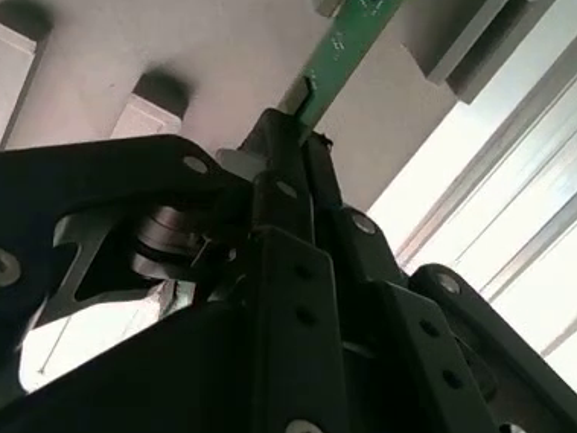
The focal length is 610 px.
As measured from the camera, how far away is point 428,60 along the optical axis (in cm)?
17.0

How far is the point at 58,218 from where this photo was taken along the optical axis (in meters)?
0.086

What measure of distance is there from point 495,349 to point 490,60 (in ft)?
0.267

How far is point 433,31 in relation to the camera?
0.173 metres

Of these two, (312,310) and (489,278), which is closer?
(312,310)

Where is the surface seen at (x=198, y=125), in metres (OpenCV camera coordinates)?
(-0.029, -0.029, 0.193)

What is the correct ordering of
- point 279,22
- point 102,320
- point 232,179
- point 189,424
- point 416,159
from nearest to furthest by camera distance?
point 189,424
point 232,179
point 279,22
point 416,159
point 102,320

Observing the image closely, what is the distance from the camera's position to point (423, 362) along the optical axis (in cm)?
8.9

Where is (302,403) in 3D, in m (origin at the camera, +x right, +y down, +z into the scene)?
(0.001, 0.022, 0.072)

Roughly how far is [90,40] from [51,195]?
0.104m

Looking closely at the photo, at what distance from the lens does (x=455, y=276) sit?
0.131 metres

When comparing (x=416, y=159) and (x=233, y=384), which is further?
(x=416, y=159)

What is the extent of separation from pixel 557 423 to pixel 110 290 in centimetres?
7.9

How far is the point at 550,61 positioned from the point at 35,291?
173mm

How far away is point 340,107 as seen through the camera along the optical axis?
0.192 m

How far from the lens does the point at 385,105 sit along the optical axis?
192 millimetres

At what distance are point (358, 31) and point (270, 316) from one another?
0.098m

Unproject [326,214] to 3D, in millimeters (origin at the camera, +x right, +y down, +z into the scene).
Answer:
(8, -1, 131)

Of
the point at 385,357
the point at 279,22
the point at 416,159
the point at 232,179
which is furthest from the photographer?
the point at 416,159

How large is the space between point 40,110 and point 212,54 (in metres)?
0.060

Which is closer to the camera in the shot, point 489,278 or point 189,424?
point 189,424

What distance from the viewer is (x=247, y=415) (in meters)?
0.068

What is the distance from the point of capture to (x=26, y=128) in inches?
7.57
